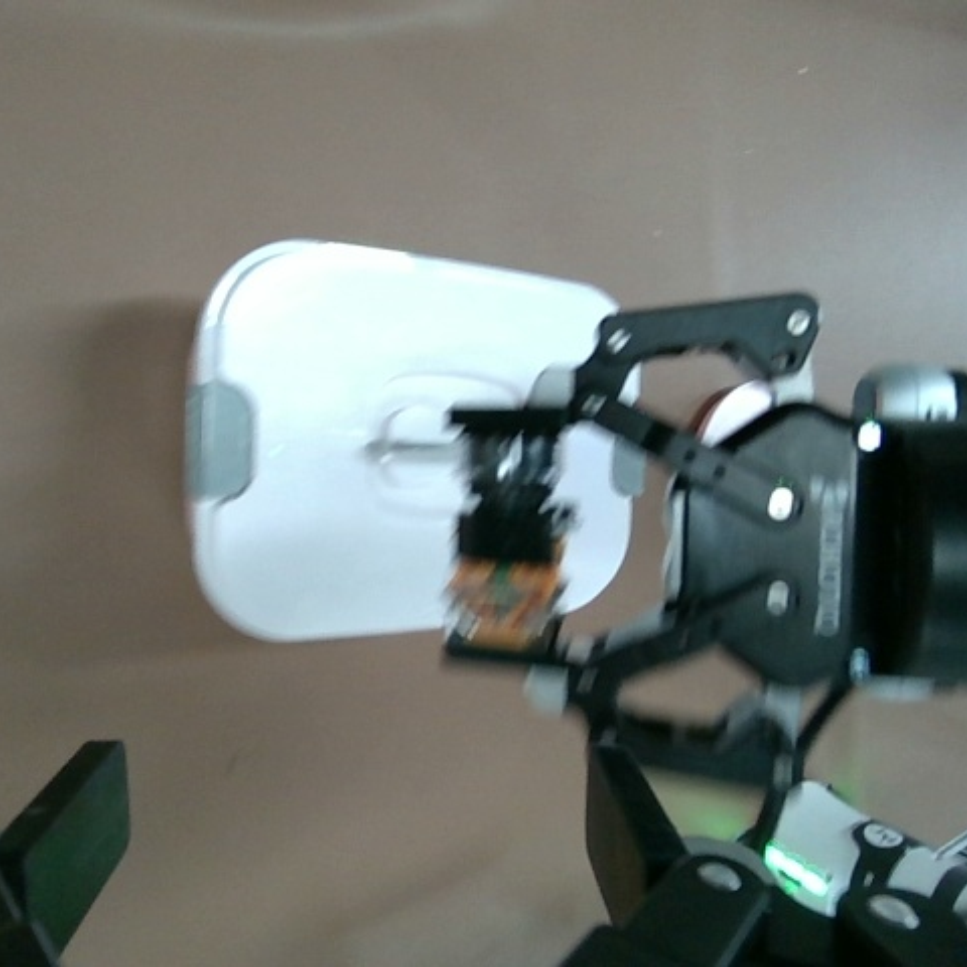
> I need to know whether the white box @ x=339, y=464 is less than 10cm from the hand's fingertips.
no
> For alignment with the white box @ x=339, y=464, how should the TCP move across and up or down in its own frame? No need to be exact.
You'd move 1in left and 2in up.
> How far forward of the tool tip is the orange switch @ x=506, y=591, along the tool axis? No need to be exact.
3in more.
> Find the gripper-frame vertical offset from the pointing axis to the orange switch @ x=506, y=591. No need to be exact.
Move 1in up.
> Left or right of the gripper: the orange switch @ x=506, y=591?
Right, as far as I can tell.
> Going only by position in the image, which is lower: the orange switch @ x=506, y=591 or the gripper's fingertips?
The gripper's fingertips are lower in the image.
